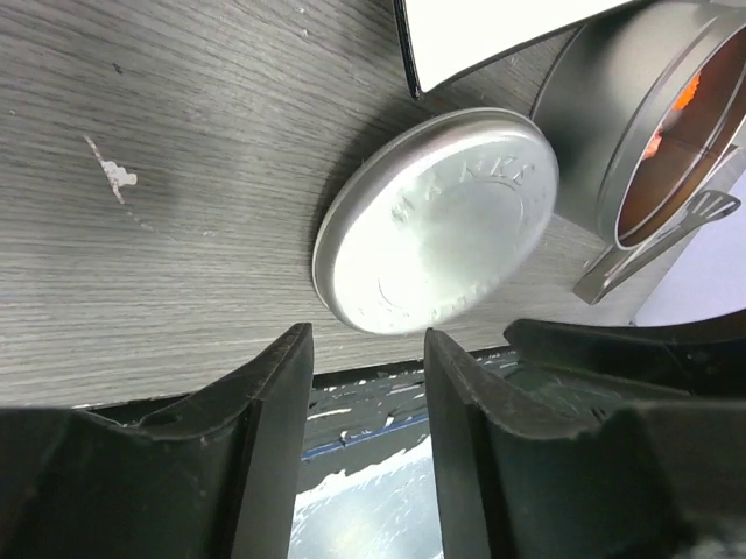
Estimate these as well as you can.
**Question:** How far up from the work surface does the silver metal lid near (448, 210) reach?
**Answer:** 38 mm

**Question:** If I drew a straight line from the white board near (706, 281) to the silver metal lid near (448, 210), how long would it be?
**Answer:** 695 mm

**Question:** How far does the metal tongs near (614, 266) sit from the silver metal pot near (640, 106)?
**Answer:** 273 mm

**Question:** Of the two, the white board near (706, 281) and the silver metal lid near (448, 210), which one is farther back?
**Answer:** The white board

